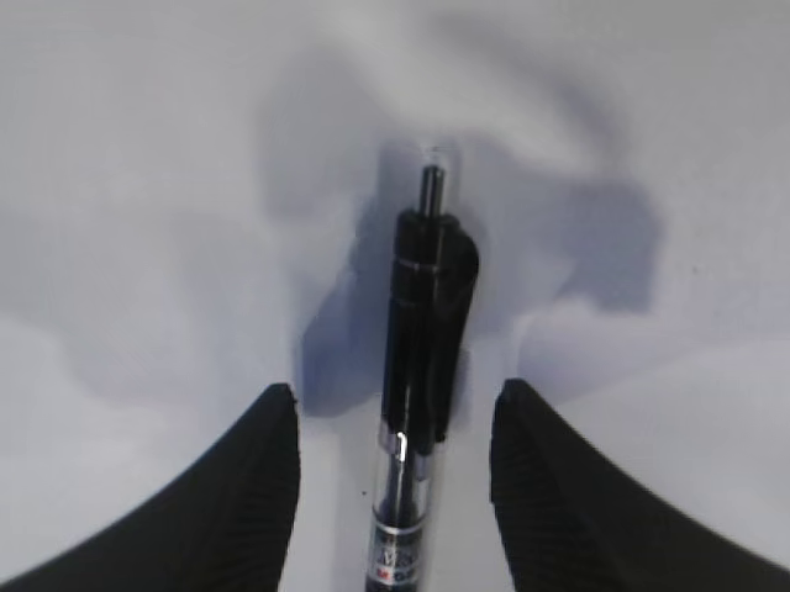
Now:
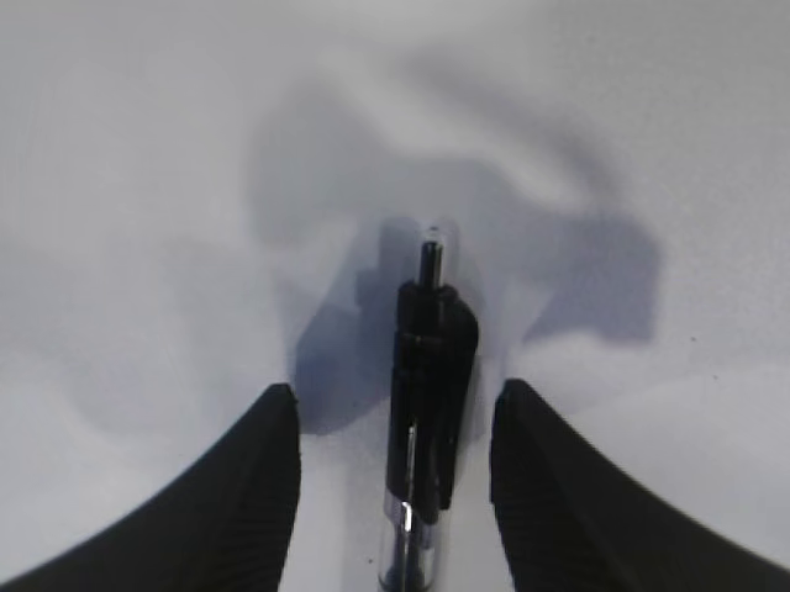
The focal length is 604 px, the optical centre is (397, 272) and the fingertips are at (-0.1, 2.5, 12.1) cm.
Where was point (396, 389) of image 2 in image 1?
[393, 317]
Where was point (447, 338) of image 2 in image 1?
[446, 265]
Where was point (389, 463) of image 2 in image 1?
[385, 392]
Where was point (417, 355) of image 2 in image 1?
[416, 285]
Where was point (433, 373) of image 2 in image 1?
[432, 301]
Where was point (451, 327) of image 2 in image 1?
[450, 254]
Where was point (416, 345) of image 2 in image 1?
[414, 273]
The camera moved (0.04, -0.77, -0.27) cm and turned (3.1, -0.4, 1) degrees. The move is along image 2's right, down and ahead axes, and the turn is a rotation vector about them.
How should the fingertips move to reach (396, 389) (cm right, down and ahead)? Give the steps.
Match in image 1: (393, 317)
Lens distortion: small
With the camera's turn undone = (393, 317) rotated by (-3.1, 0.4, -1) degrees = (398, 350)
Parallax in y = 350 - 389 = -39 px
Pixels from centre = 350 - 272 = 78 px
Depth = (focal length * move down - pixels from centre * move ahead) / parallax = (604 * (-0.77) - 78 * (-0.27)) / (-39) = (-465.08 - (-21.06)) / (-39) = -444.02 / (-39) = 11.4 cm
Right of the camera = (x - centre x) * depth / focal length = (396 - 397) * 11.4 / 604 = 0.0 cm
Down from the camera = (y - centre y) * depth / focal length = (389 - 272) * 11.4 / 604 = 2.2 cm
From the fingertips = (right, down, depth) - fingertips = (0.0, 2.2, 11.4) - (-0.1, 2.5, 12.1) = (0.1, -0.3, -0.7) cm
If I closed now, would that point be between the fingertips? yes
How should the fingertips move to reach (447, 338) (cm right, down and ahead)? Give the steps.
Match in image 1: (446, 265)
Lens distortion: small
With the camera's turn undone = (446, 265) rotated by (-3.1, 0.4, -1) degrees = (450, 297)
Parallax in y = 297 - 338 = -41 px
Pixels from centre = 297 - 272 = 25 px
Depth = (focal length * move down - pixels from centre * move ahead) / parallax = (604 * (-0.77) - 25 * (-0.27)) / (-41) = (-465.08 - (-6.75)) / (-41) = -458.33 / (-41) = 11.2 cm
Right of the camera = (x - centre x) * depth / focal length = (447 - 397) * 11.2 / 604 = 0.9 cm
Down from the camera = (y - centre y) * depth / focal length = (338 - 272) * 11.2 / 604 = 1.2 cm
From the fingertips = (right, down, depth) - fingertips = (0.9, 1.2, 11.2) - (-0.1, 2.5, 12.1) = (1.0, -1.3, -0.9) cm
If I closed now, would that point be between the fingertips? maybe
